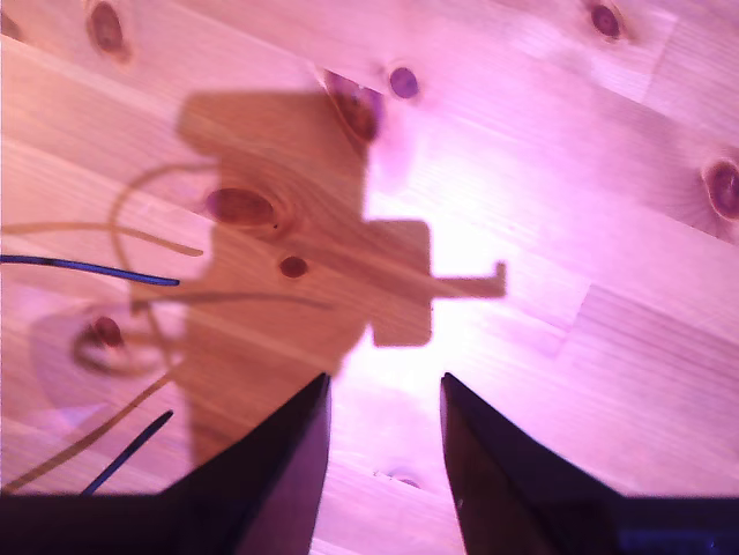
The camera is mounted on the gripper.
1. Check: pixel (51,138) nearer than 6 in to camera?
No.
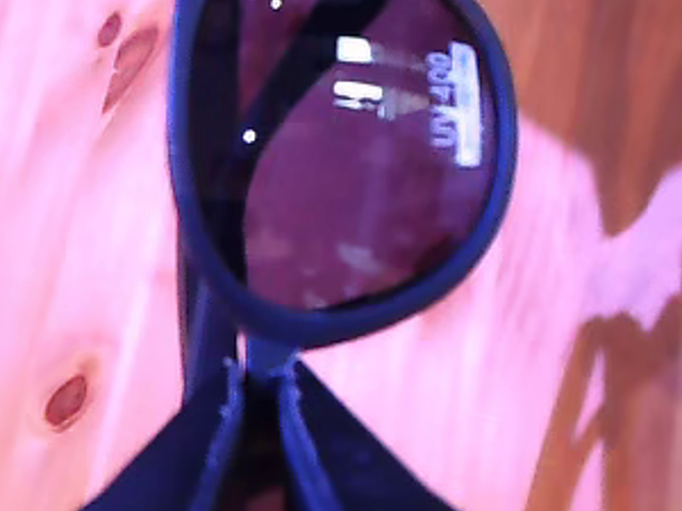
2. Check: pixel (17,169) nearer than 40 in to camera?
Yes.
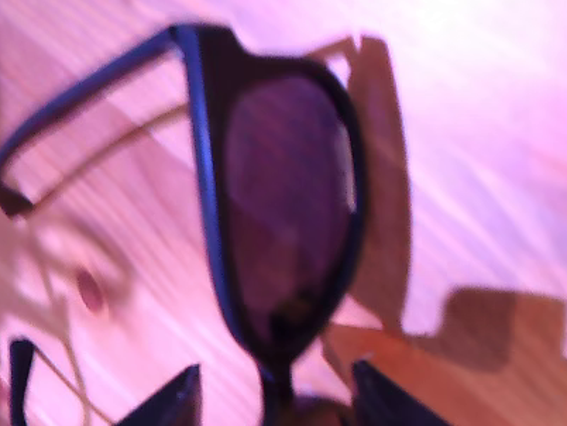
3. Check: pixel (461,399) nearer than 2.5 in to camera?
No.
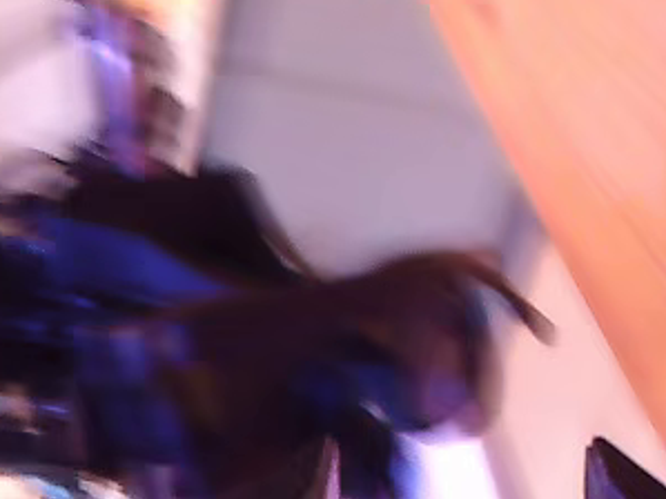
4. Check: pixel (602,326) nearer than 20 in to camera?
Yes.
